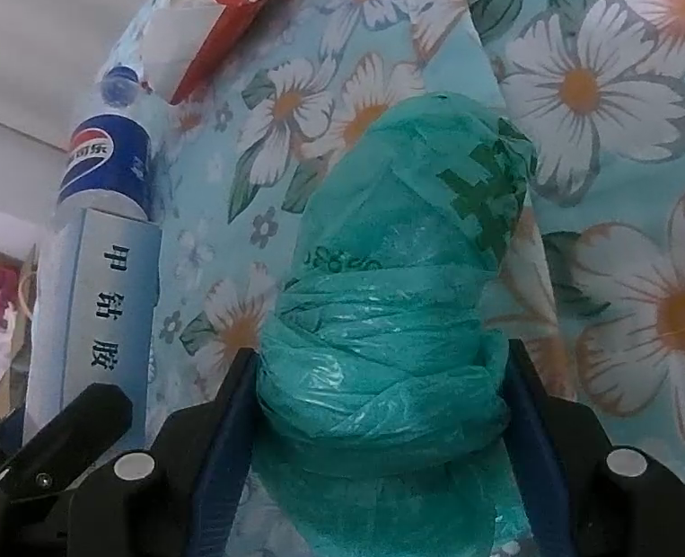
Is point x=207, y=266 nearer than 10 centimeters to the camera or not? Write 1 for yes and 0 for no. 0
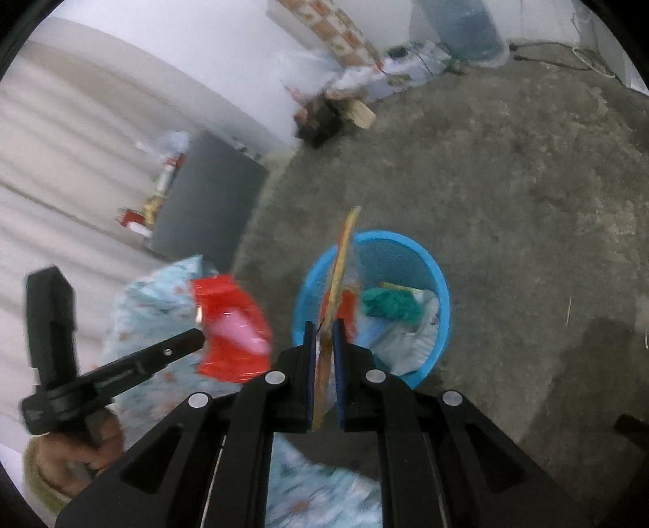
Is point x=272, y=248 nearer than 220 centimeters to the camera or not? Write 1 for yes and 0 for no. 1
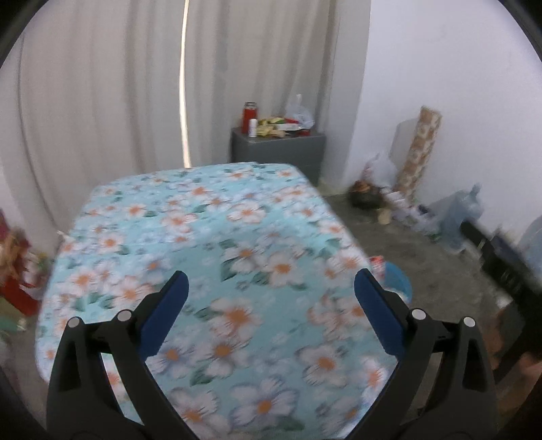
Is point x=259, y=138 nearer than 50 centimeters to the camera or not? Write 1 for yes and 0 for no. 0
